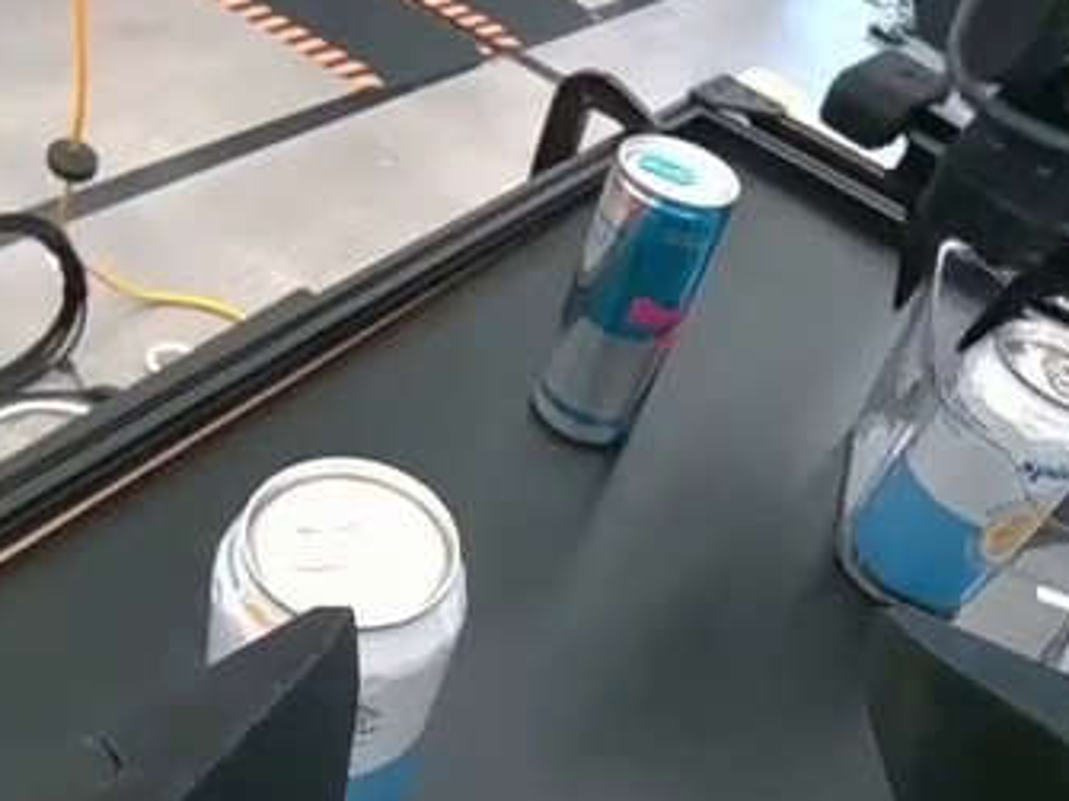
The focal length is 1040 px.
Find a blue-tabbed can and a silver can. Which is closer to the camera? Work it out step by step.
Blue-tabbed can: pixel (671, 186), depth: about 41.5 cm
Silver can: pixel (339, 540), depth: about 26.0 cm
Depths: 26.0 < 41.5
Closer: silver can
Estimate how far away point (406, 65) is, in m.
2.63
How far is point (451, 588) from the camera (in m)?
0.26
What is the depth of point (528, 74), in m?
2.78
